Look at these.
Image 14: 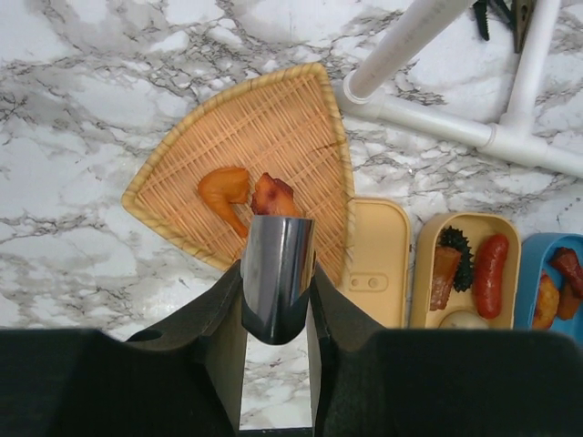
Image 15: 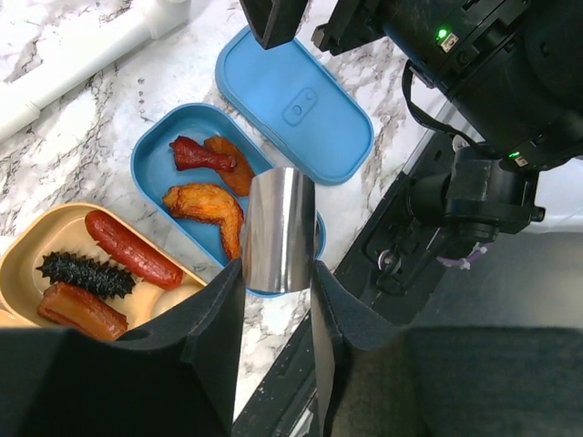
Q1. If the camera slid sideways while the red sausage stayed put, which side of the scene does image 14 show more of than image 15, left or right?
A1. left

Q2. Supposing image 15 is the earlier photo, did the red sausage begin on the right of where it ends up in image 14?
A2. no

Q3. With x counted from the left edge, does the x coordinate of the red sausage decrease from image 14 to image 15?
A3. yes

